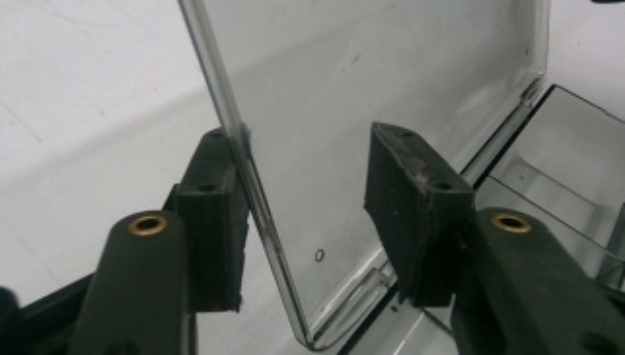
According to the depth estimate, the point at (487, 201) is 21.0 centimeters from the camera.
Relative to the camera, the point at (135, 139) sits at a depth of 19.0 centimeters.
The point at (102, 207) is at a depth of 16.3 centimeters.
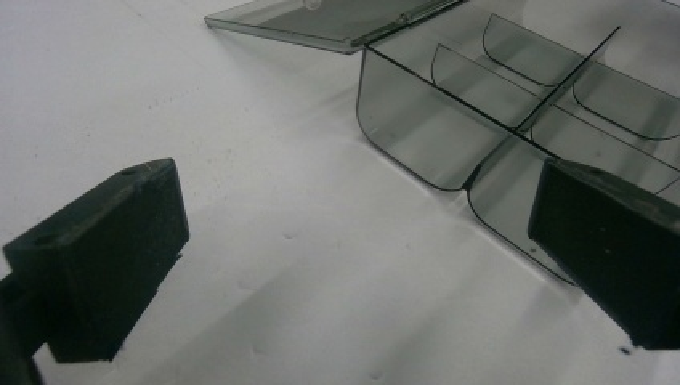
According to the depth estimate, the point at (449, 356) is 11.0 centimeters from the camera.
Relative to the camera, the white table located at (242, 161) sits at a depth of 15.0 centimeters.
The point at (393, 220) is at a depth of 14.0 centimeters.
